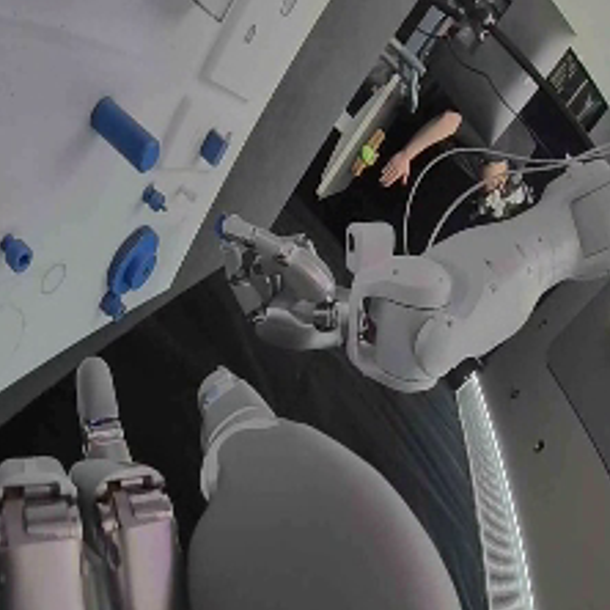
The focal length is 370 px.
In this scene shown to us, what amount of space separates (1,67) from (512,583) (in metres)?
2.109

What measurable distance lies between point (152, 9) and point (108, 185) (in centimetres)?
9.6

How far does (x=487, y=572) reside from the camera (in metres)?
1.656

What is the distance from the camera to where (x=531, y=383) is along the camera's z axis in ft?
8.187

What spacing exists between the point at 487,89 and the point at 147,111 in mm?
1785

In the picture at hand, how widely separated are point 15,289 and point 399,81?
1870mm

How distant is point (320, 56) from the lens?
1.564ft

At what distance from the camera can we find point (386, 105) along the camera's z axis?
179.9 cm

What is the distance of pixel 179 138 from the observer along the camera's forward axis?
0.276 m

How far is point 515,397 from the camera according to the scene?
2536 mm

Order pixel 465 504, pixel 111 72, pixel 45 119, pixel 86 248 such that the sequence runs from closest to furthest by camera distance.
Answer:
pixel 45 119 < pixel 111 72 < pixel 86 248 < pixel 465 504

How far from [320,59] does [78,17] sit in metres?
0.406

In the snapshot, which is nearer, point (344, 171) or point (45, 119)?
point (45, 119)

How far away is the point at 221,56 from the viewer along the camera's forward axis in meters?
0.257

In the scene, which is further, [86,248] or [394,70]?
[394,70]

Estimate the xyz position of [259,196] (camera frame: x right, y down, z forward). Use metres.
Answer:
(-0.072, -0.150, 0.638)

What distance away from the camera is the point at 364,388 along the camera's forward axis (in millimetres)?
1754

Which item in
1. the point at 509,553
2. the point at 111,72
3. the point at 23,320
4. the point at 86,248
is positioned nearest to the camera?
the point at 111,72

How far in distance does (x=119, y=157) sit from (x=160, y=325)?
2.609ft

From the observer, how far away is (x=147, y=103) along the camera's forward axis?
21.4 centimetres

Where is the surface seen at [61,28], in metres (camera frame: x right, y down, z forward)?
(-0.090, -0.100, 0.121)

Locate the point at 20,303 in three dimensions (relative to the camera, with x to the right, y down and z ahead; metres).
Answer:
(-0.185, -0.011, 0.198)

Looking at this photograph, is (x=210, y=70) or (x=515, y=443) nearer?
(x=210, y=70)
